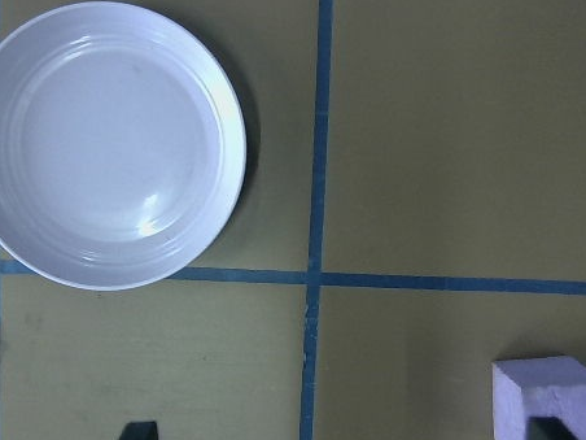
Input: Could you estimate how far the lavender plate located at x=105, y=144 is from the camera (cm)?
Output: From the lens, the lavender plate located at x=105, y=144 is about 44.0 cm away.
Input: Depth estimate for pixel x=131, y=175, please. Give it in cm.
Output: Measured from the camera, pixel x=131, y=175 is 44.3 cm away.
Input: what is distance of pixel x=550, y=207 to the camera
Give it in cm.
Output: Pixel x=550, y=207 appears at a camera distance of 44.1 cm.
Input: I want to know how far pixel x=139, y=374 is from the camera. Give it in cm.
Output: Seen from the camera, pixel x=139, y=374 lies at a depth of 46.0 cm.
Input: How far off is pixel x=130, y=395 from whoever took this picture (cm)?
Output: In this image, the depth of pixel x=130, y=395 is roughly 46.2 cm.
Input: Camera-to-pixel x=228, y=8 range (cm)?
Output: Pixel x=228, y=8 lies at roughly 43.3 cm from the camera.
